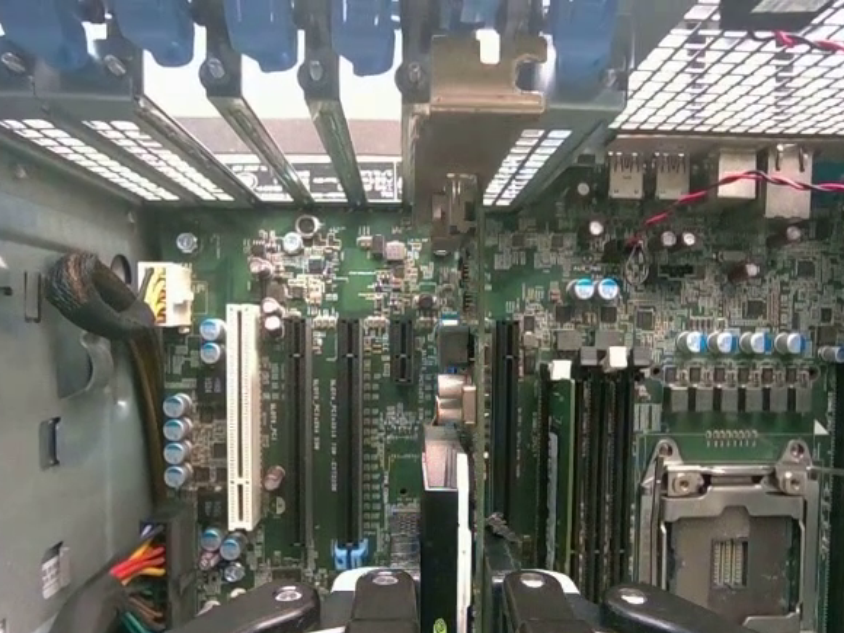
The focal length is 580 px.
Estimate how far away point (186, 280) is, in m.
0.219
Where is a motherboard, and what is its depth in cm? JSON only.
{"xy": [380, 275], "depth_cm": 22.8}
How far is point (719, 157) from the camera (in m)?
0.203
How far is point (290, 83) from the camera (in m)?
0.119
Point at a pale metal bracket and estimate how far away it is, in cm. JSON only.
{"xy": [473, 101], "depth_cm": 11.7}
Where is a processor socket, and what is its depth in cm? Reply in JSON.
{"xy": [729, 547], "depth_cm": 23.5}
